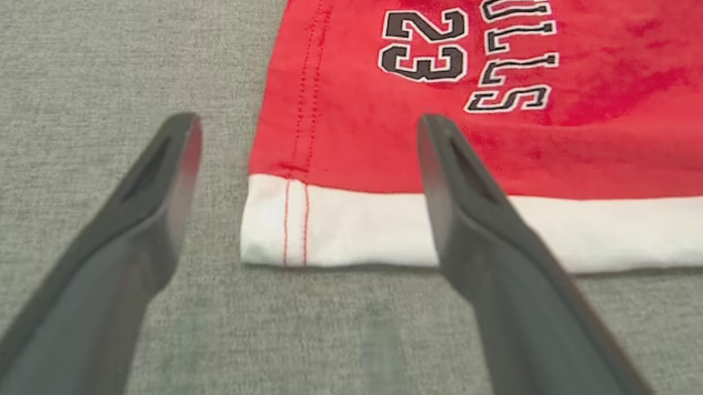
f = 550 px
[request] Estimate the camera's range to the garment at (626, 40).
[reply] It's 7.0 inches away.
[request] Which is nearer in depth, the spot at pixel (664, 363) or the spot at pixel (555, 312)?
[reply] the spot at pixel (555, 312)
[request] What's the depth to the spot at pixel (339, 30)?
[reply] I'd say 7.3 inches.
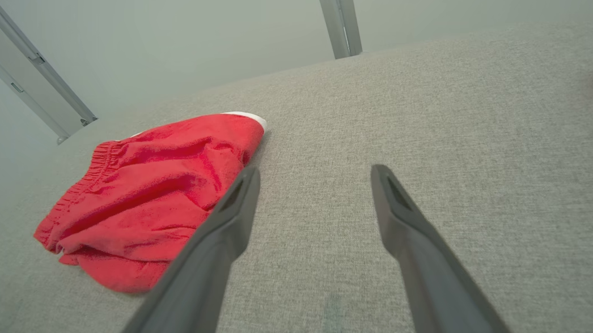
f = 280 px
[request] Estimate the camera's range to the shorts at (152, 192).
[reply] It's 8.6 inches away.
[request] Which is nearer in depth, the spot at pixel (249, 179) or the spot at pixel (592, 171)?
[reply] the spot at pixel (249, 179)
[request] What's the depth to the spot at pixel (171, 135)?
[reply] I'd say 10.5 inches.
